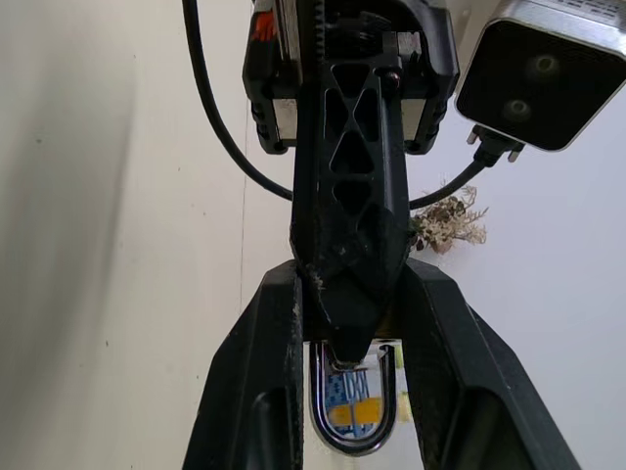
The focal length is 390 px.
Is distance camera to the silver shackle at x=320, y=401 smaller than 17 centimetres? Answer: yes
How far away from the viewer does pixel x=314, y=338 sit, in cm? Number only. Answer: 8.2
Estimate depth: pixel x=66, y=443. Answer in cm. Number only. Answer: 17.4
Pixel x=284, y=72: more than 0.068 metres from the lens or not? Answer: yes
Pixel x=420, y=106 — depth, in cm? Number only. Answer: 11.2
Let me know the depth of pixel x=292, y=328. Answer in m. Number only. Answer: 0.067
